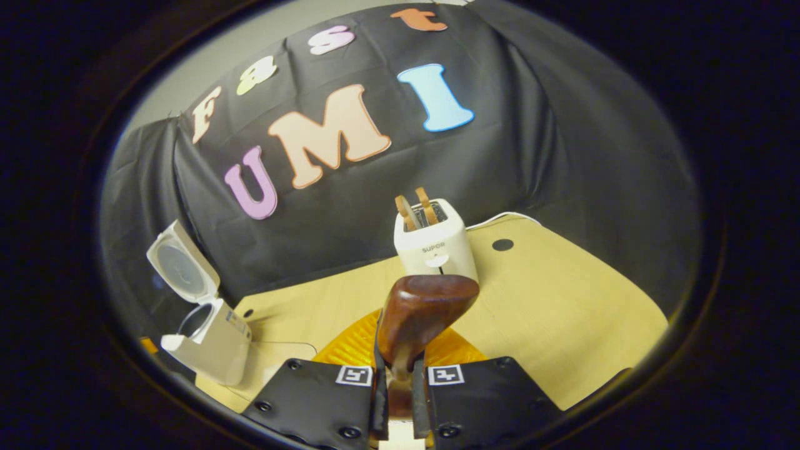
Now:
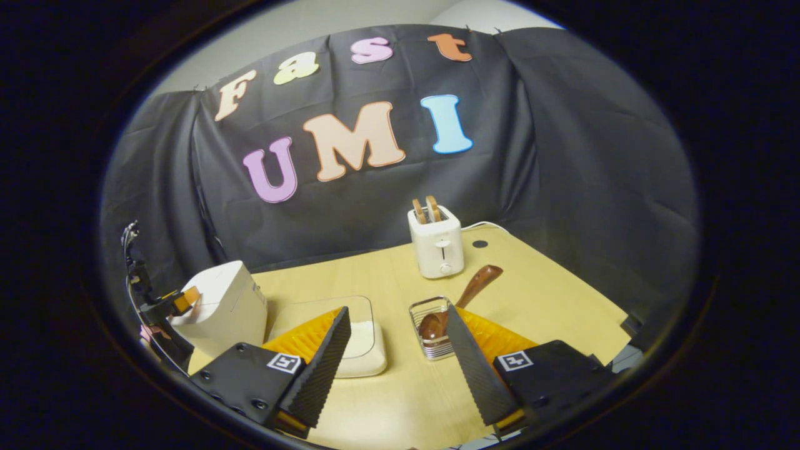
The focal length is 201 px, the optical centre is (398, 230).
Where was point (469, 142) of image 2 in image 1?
[468, 113]
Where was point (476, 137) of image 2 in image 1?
[476, 105]
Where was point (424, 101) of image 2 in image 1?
[401, 76]
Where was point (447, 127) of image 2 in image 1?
[436, 99]
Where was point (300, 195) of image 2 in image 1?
[284, 207]
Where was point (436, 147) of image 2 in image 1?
[428, 125]
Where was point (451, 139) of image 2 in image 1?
[445, 112]
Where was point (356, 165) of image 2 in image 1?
[333, 163]
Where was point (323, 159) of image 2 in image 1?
[295, 163]
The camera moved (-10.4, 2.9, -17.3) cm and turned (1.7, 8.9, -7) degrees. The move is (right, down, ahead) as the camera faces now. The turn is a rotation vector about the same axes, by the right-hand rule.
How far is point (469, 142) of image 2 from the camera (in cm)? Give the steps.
In image 1: (468, 113)
Lens distortion: too large to triangulate
Estimated depth ≈ 74.2 cm
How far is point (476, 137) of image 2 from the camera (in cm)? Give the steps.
In image 1: (476, 105)
Lens distortion: too large to triangulate
Estimated depth ≈ 73.1 cm
